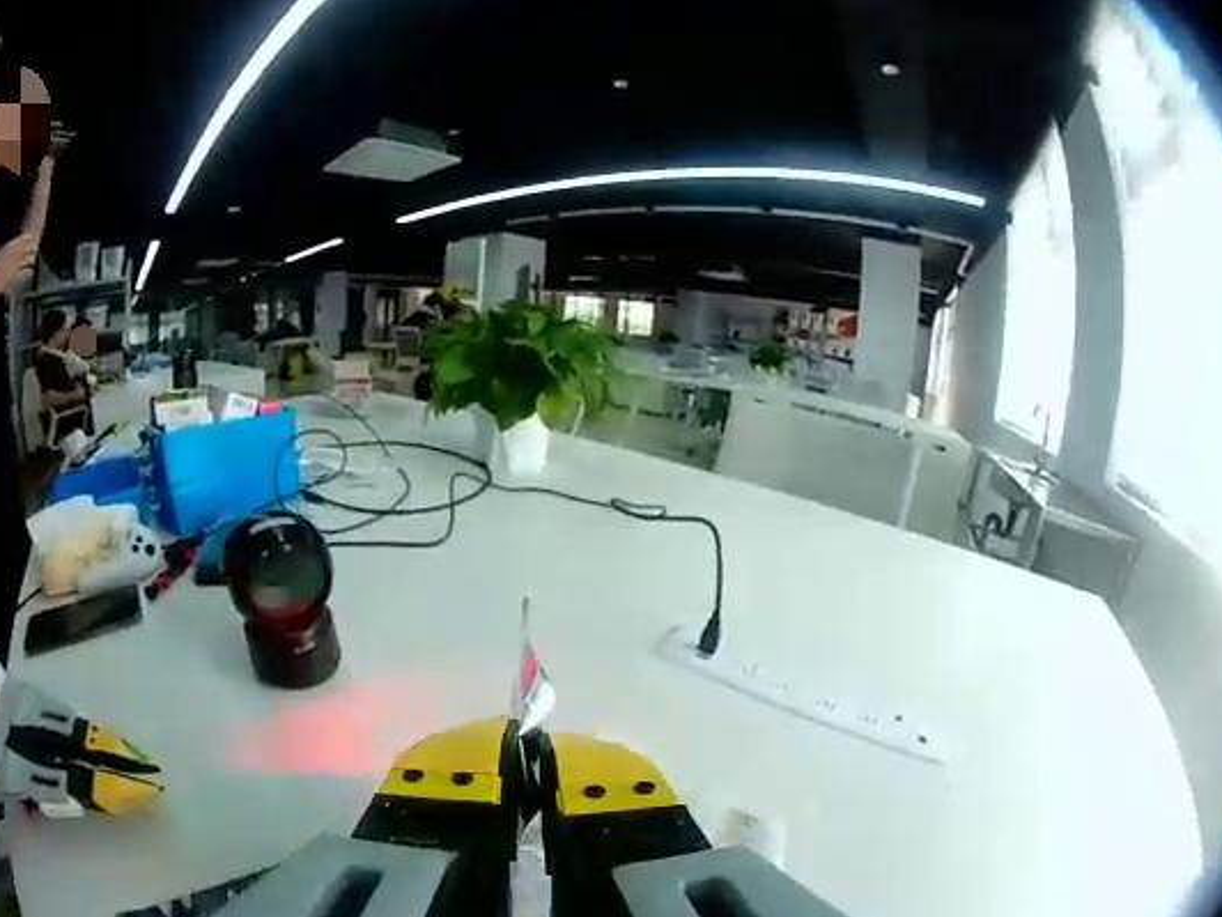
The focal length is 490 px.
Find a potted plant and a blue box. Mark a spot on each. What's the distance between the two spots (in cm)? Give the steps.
Potted plant: at (531, 366), depth ≈ 76.0 cm
Blue box: at (226, 469), depth ≈ 57.1 cm
Difference across the image ≈ 45.4 cm
Depth difference = 76.0 − 57.1 = 18.9 cm
Total distance = √(difference across the image² + depth difference²) = √(45.4² + 18.9²) = 49.2 cm
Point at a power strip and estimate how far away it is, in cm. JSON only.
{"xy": [890, 729], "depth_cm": 30.0}
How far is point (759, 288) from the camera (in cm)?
485.7
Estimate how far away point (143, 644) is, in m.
0.332
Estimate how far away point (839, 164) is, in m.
2.515
